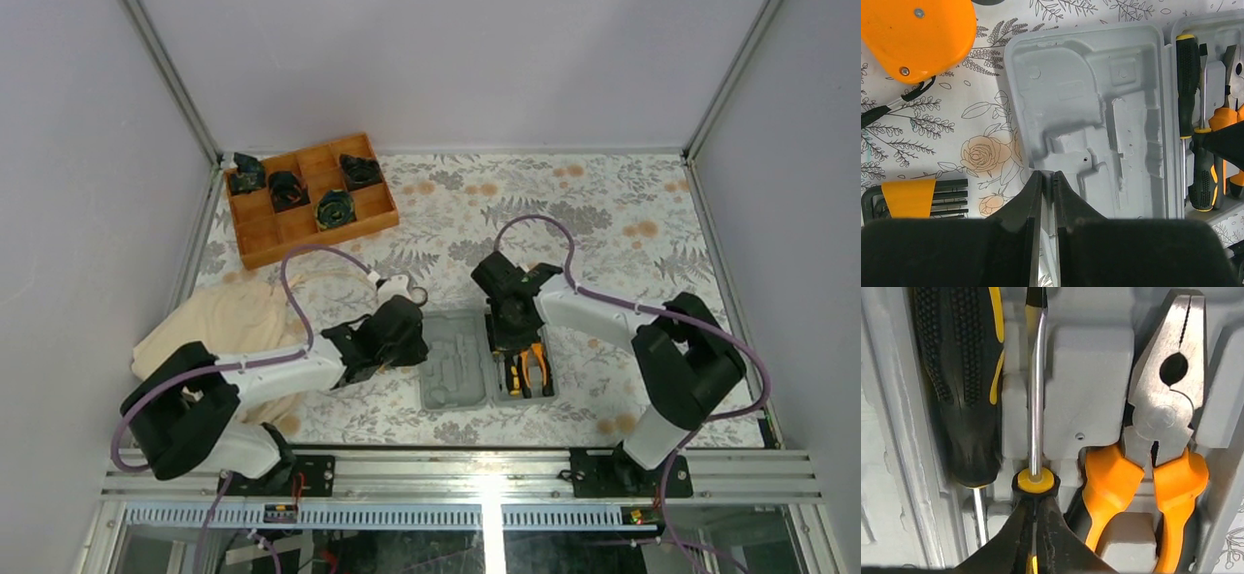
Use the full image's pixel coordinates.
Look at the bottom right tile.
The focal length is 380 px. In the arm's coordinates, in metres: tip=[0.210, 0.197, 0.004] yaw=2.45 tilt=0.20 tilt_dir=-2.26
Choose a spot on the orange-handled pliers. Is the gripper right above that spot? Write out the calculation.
Orange-handled pliers: at (1158, 444)
Spot straight below the gripper: (1033, 494)
Offset right in the image ≈ 0.040 m
Offset up in the image ≈ 0.037 m
Image right, in the arm's axes = (cos(yaw), sin(yaw)) = (cos(2.45), sin(2.45)) = (-0.770, 0.638)
Image up, in the arm's axes = (-sin(yaw), cos(yaw)) = (-0.638, -0.770)
Move = offset right × image right + offset up × image up = 0.040 × (-0.770, 0.638) + 0.037 × (-0.638, -0.770) = (-0.054, -0.003) m
Target = tip + move = (0.210, 0.197) + (-0.054, -0.003) = (0.156, 0.194) m
Length of the move = √((-0.054)² + (-0.003)²) = 0.054 m
Lined up (within 0.02 m)? 0.054 ≥ 0.02, so no
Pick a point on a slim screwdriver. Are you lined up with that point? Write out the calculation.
Slim screwdriver: at (1034, 479)
Spot straight below the gripper: (1033, 494)
Offset right in the image ≈ 0.001 m
Offset up in the image ≈ 0.021 m
Image right, in the arm's axes = (cos(yaw), sin(yaw)) = (cos(2.45), sin(2.45)) = (-0.770, 0.638)
Image up, in the arm's axes = (-sin(yaw), cos(yaw)) = (-0.638, -0.770)
Move = offset right × image right + offset up × image up = 0.001 × (-0.770, 0.638) + 0.021 × (-0.638, -0.770) = (-0.014, -0.016) m
Target = tip + move = (0.210, 0.197) + (-0.014, -0.016) = (0.196, 0.181) m
Length of the move = √((-0.014)² + (-0.016)²) = 0.021 m
Lined up (within 0.02 m)? 0.021 ≥ 0.02, so no
